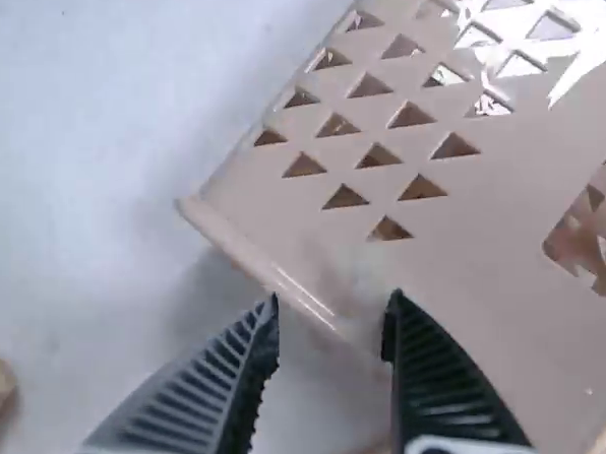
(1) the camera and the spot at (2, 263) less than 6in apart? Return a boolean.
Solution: false
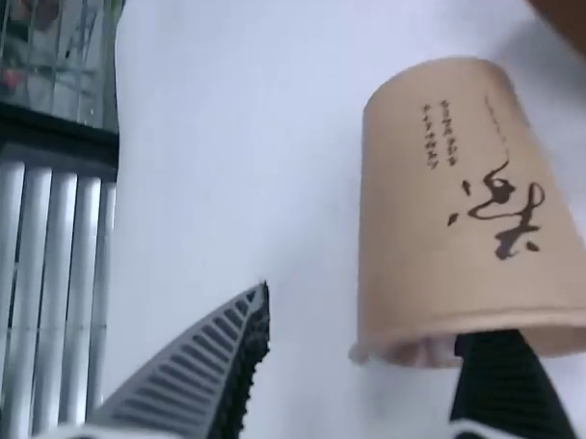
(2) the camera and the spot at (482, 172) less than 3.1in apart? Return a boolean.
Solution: false
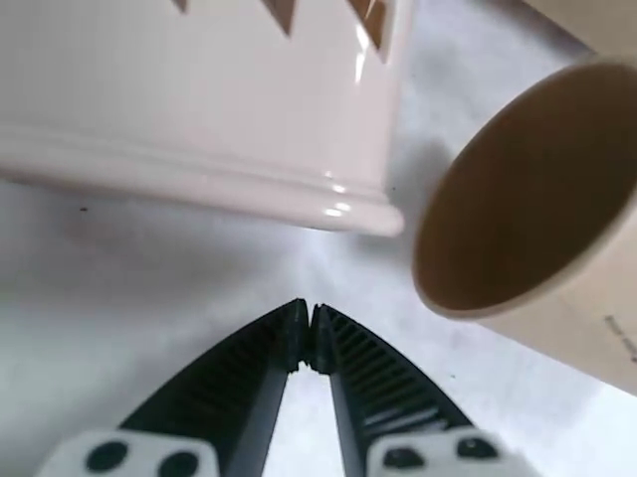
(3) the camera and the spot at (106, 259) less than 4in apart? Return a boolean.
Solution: false
